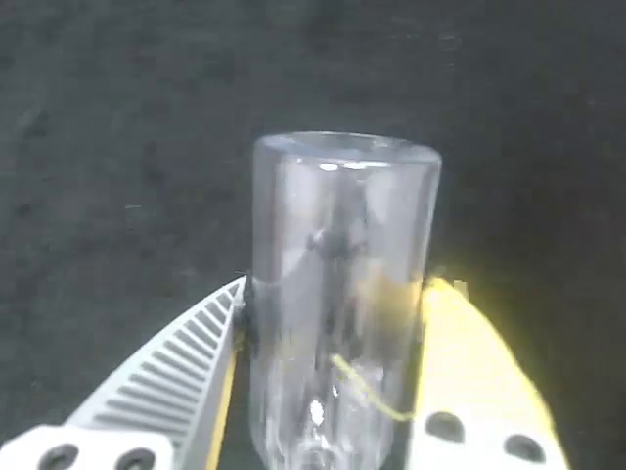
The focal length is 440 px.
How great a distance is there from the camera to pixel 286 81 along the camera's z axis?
173 millimetres

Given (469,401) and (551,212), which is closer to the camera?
(469,401)

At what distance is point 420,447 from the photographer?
0.073m

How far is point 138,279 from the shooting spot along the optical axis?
0.175 metres

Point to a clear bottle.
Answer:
(337, 245)

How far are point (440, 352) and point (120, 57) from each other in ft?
0.503

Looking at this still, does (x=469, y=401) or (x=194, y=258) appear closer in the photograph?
(x=469, y=401)

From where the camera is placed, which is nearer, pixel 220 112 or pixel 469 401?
pixel 469 401

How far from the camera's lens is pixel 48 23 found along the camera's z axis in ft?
0.544

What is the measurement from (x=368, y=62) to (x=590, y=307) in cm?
13.9

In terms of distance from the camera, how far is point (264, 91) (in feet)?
0.567

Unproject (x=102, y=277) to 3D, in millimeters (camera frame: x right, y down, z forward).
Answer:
(-78, 18, 174)

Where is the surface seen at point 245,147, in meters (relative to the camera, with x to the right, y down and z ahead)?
(-0.022, -0.033, 0.174)

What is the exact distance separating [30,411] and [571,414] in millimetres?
223

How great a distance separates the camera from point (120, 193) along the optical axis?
172 millimetres

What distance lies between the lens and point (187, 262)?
17.6cm

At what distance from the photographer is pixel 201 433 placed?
0.085 meters
